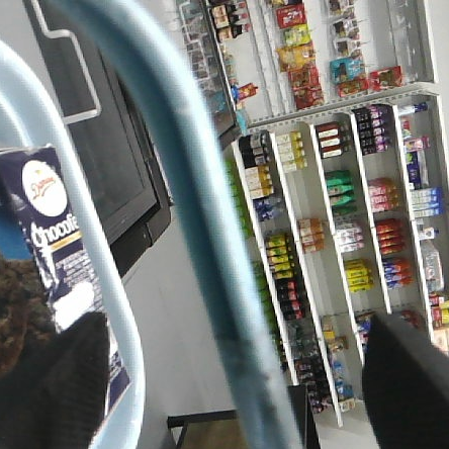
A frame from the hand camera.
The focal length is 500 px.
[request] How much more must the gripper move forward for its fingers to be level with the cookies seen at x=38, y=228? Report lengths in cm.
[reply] 7.7 centimetres
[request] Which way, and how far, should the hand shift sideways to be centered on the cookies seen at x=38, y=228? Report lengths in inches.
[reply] left: 3.0 inches
